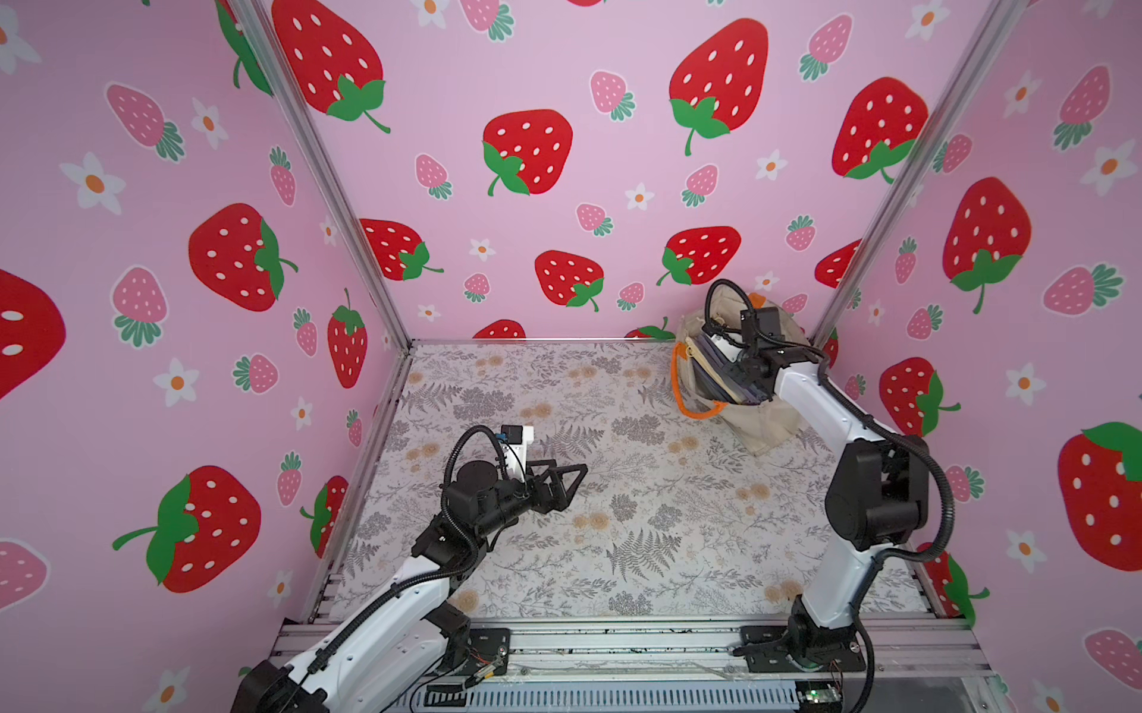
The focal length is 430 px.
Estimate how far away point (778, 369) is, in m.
0.662
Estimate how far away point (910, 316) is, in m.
0.913
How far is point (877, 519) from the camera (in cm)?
51.3
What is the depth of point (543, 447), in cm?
102.2
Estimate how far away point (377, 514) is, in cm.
92.0
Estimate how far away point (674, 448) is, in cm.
102.3
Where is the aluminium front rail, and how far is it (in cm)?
(907, 667), 74.5 cm
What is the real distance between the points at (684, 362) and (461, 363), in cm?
60.6
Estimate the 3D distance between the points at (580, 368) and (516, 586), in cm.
56.9
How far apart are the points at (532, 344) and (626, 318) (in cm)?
27.8
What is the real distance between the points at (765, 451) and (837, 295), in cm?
47.9
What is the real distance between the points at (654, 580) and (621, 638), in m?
0.118
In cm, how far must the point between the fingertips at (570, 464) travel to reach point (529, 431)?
10.9
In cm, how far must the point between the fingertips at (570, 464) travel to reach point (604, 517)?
21.0
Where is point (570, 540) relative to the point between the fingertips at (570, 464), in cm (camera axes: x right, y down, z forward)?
-0.5, 17.6, 11.4
